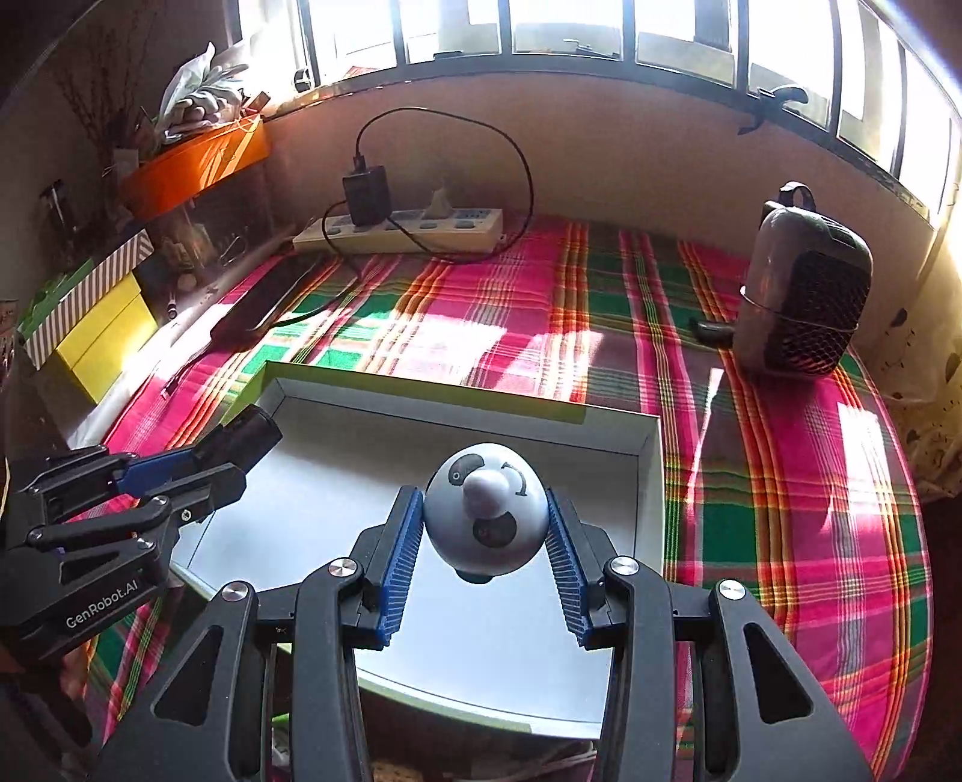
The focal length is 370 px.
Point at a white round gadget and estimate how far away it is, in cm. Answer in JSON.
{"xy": [486, 500], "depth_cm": 10.4}
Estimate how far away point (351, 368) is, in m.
0.26
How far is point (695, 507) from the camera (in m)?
0.17
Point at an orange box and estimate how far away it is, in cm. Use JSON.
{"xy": [208, 159], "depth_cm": 30.0}
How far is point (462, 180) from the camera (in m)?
0.42
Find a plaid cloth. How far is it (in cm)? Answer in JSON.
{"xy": [789, 495], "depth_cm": 16.5}
